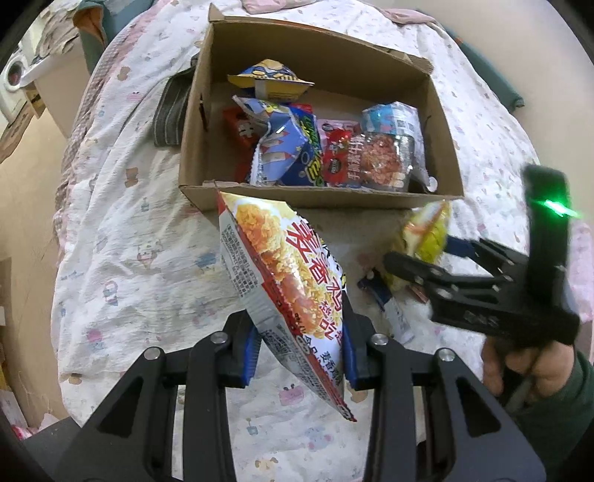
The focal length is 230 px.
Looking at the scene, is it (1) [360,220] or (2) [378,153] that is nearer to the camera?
(2) [378,153]

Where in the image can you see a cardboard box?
(378, 200)

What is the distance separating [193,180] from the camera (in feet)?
0.53

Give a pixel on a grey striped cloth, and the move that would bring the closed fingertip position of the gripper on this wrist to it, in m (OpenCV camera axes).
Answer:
[171,111], offset (-0.152, -0.187, 0.081)

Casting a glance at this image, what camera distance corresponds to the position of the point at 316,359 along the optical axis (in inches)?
2.86

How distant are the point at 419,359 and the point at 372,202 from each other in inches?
6.77

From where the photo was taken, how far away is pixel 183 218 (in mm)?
208

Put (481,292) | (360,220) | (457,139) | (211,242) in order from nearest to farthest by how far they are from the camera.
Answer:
(481,292), (211,242), (360,220), (457,139)

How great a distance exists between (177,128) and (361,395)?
0.35 metres

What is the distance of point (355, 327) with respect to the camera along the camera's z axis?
0.09 m

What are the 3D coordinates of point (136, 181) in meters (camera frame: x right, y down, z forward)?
(-0.189, -0.066, 0.211)

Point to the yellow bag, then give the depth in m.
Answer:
(430, 230), 0.176 m

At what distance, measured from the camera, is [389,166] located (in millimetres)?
203

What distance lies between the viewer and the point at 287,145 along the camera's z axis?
179 millimetres

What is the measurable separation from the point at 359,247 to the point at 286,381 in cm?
15.9

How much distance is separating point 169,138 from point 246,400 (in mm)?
291

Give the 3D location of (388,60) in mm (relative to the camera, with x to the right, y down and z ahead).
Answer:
(111, -220, 203)

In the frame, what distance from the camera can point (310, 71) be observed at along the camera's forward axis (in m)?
0.23

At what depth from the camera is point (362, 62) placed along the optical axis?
214mm

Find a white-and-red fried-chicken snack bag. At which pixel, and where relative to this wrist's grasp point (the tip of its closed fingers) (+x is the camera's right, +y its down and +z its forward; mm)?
(286, 267), offset (-4, -24, -50)

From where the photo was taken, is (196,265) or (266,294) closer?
(266,294)
